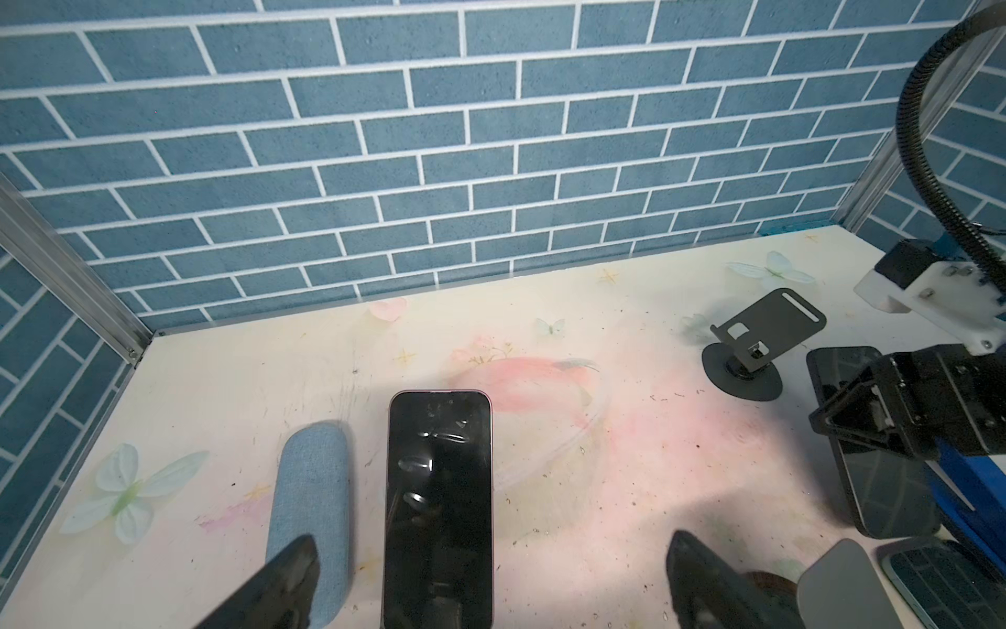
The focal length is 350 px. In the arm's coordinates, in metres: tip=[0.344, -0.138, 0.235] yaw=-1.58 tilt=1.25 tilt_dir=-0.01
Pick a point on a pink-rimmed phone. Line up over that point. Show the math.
Pink-rimmed phone: at (438, 490)
Where the gripper would land: below the image
Offset right in the image ≈ -0.032 m
Offset up in the image ≈ 0.071 m
Image right, in the arm's axes = (cos(yaw), sin(yaw)) = (cos(-1.58), sin(-1.58)) = (-0.009, -1.000)
Image up, in the arm's axes = (-sin(yaw), cos(yaw)) = (1.000, -0.009)
Move = offset right × image right + offset up × image up = -0.032 × (-0.009, -1.000) + 0.071 × (1.000, -0.009) = (0.071, 0.031) m
New position = tip + move = (0.344, -0.138) + (0.071, 0.031) = (0.415, -0.107) m
Distance to move = √(0.071² + 0.031²) = 0.077 m
Lined up already (within 0.02 m)? 0.077 ≥ 0.02, so no
